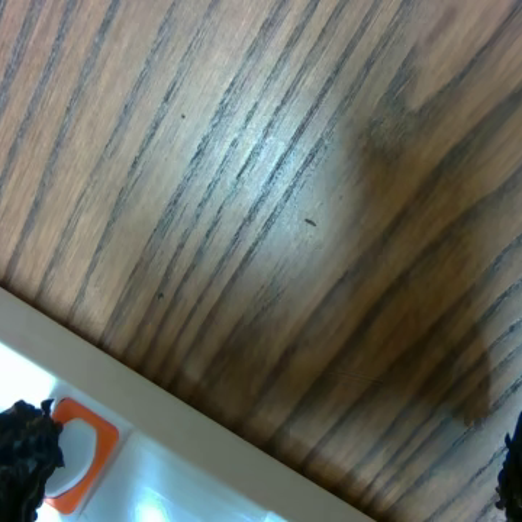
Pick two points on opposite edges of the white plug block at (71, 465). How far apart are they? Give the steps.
True size ≈ 1.6 cm
Endpoints: (63, 494), (84, 423)
Apparent size = √((84 - 63)² + (494 - 423)²) = 74 px
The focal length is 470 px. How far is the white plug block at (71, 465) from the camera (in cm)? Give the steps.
Depth = focal length × true size / apparent size = 470 × 1.6 / 74 = 10.2 cm
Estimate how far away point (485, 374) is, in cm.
10.6
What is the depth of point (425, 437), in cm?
11.2
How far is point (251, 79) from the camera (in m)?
0.10
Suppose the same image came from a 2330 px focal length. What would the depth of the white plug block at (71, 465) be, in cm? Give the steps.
Depth = focal length × true size / apparent size = 2330 × 1.6 / 74 = 50.4 cm
